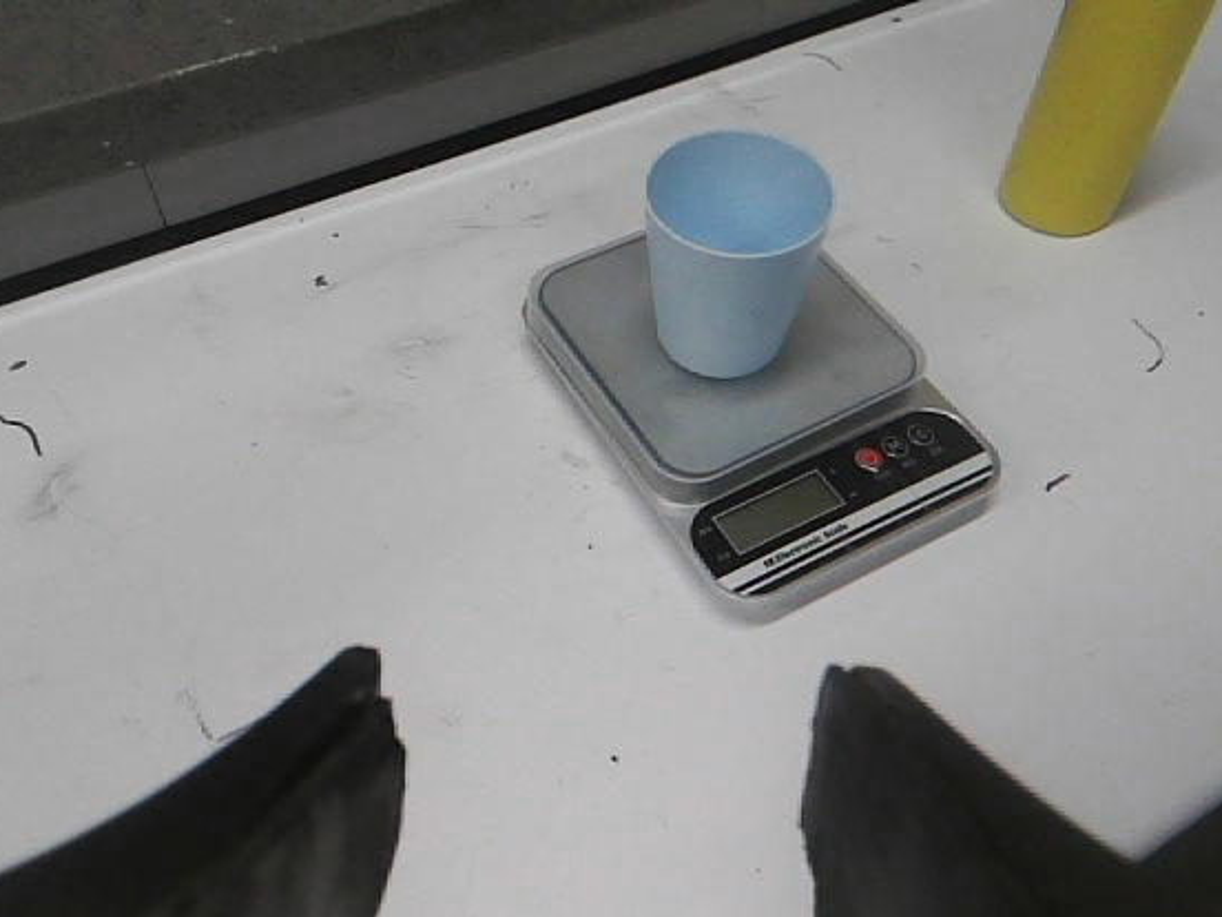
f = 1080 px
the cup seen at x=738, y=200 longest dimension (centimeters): 10.0
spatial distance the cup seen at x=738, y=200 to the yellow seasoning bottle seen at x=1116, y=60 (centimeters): 20.3
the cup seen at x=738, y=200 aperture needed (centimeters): 6.6
